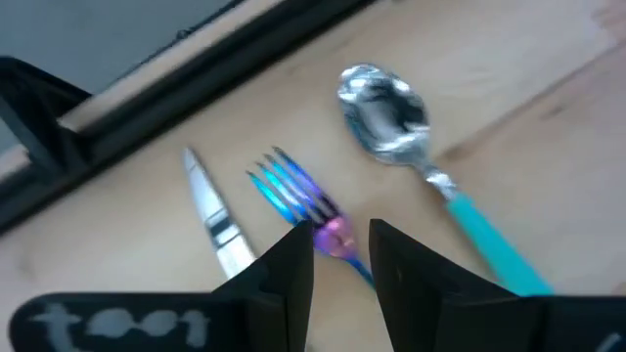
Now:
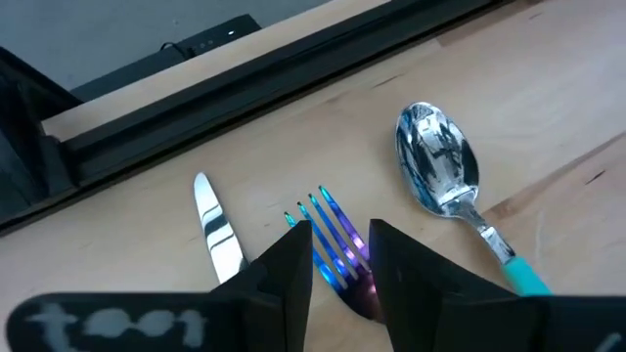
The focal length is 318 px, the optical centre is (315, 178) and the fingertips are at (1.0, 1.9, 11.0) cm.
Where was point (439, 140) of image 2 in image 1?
[385, 96]
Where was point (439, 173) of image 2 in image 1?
[388, 126]
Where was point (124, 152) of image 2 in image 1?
[123, 133]
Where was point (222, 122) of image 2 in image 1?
[204, 97]
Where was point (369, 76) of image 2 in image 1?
[332, 37]
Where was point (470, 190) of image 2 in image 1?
[420, 138]
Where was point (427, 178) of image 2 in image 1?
[377, 131]
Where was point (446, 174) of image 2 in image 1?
[395, 126]
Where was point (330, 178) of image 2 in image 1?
[292, 137]
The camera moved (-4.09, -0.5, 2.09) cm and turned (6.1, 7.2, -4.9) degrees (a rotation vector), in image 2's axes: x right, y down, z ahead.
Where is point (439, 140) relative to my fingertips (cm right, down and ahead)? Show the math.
In image 1: (385, 96)
Lens distortion: small
Corrected for the turn = (385, 96) rotated by (-6.1, -7.2, 4.9) degrees = (348, 137)
Parallax in x = 348 - 439 = -91 px
Pixels from centre = 348 - 315 = 33 px
Depth = (focal length · move right - pixels from centre · move ahead) / parallax = (318 · (-4.09) - 33 · 2.09) / (-91) = (-1300.62 - 68.97) / (-91) = -1369.59 / (-91) = 15.1 cm
Right of the camera = (x - centre x) · depth / focal length = (439 - 315) · 15.1 / 318 = 5.9 cm
Down from the camera = (y - centre y) · depth / focal length = (140 - 178) · 15.1 / 318 = -1.8 cm
From the fingertips = (right, down, depth) - fingertips = (5.9, -1.8, 15.1) - (1.0, 1.9, 11.0) = (4.9, -3.7, 4.1) cm
Between the fingers? no
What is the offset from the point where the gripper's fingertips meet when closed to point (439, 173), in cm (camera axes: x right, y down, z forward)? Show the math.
In image 1: (388, 126)
Lens distortion: small
Corrected for the turn = (388, 126) rotated by (-6.1, -7.2, 4.9) degrees = (349, 166)
Parallax in x = 349 - 439 = -90 px
Pixels from centre = 349 - 315 = 34 px
Depth = (focal length · move right - pixels from centre · move ahead) / parallax = (318 · (-4.09) - 34 · 2.09) / (-90) = (-1300.62 - 71.06) / (-90) = -1371.68 / (-90) = 15.2 cm
Right of the camera = (x - centre x) · depth / focal length = (439 - 315) · 15.2 / 318 = 5.9 cm
Down from the camera = (y - centre y) · depth / focal length = (173 - 178) · 15.2 / 318 = -0.2 cm
From the fingertips = (right, down, depth) - fingertips = (5.9, -0.2, 15.2) - (1.0, 1.9, 11.0) = (4.9, -2.1, 4.2) cm
Between the fingers? no
